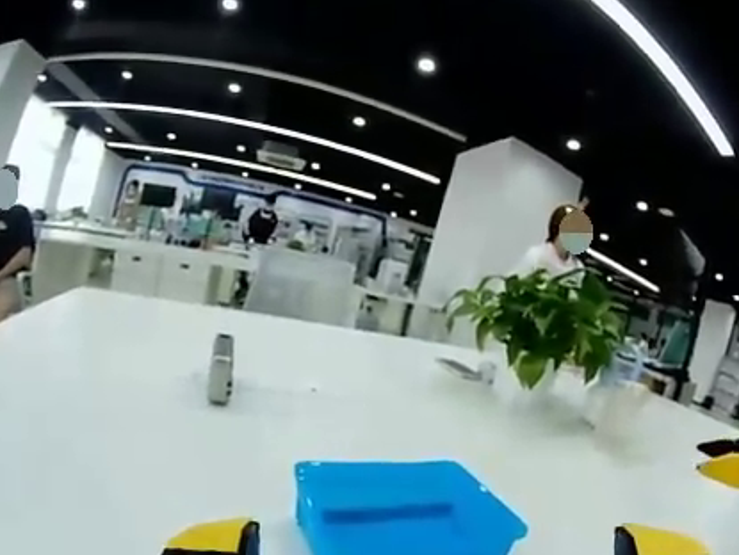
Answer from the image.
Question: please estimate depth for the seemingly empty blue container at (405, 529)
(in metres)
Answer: Around 0.283 metres

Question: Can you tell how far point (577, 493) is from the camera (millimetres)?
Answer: Around 385 millimetres

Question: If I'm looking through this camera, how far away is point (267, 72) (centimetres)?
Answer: Around 321.2 centimetres

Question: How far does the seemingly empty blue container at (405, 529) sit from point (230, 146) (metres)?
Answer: Around 5.837 metres

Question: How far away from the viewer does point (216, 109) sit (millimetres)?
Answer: Around 4140 millimetres

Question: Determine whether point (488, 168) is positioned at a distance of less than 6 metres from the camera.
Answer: Yes

